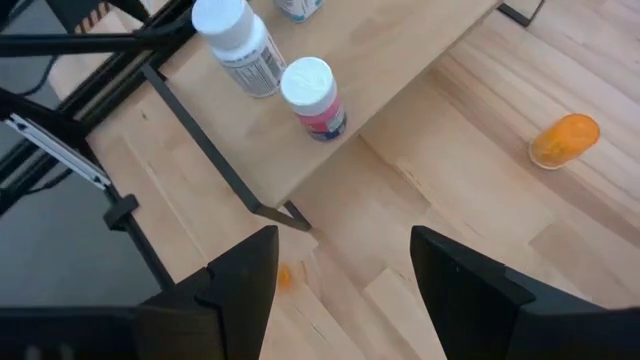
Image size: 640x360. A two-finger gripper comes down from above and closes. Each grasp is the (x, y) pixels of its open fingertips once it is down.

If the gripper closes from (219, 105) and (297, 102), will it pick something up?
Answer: No

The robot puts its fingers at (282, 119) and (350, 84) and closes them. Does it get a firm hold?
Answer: Yes

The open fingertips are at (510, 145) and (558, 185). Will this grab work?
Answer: No

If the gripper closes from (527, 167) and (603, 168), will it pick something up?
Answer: No

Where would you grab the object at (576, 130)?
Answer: [[542, 119], [586, 163]]

